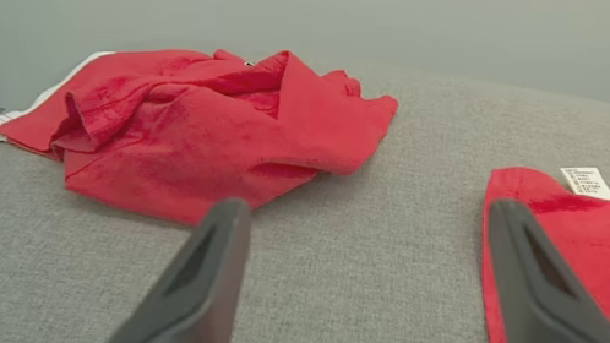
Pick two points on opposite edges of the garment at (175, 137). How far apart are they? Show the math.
True size ≈ 23.1 cm
Opposite edges: (6, 137), (381, 137)
Size in pixels = 381 - 6 = 375 px
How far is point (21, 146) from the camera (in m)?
0.362
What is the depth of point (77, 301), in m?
0.259
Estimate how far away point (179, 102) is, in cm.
28.7
